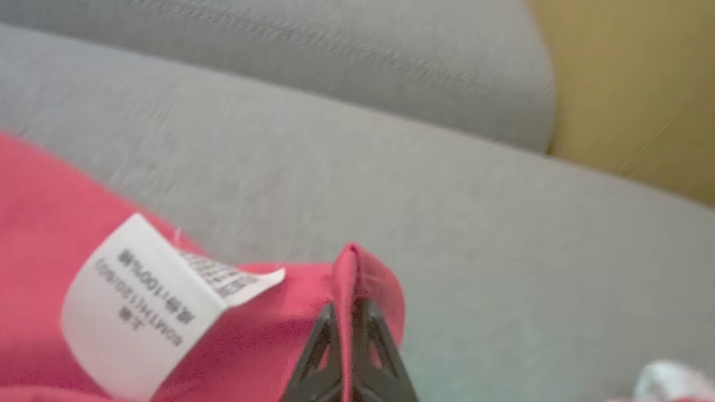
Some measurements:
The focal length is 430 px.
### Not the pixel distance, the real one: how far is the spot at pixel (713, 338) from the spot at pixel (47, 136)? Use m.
0.281m

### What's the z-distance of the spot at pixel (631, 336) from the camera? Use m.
0.166m

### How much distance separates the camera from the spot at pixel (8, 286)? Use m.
0.096m

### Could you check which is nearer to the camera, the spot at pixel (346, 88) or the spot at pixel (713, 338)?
The spot at pixel (713, 338)

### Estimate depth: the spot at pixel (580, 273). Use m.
0.186m

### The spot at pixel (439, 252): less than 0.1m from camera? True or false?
False

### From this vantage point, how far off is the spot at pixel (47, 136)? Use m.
0.154m

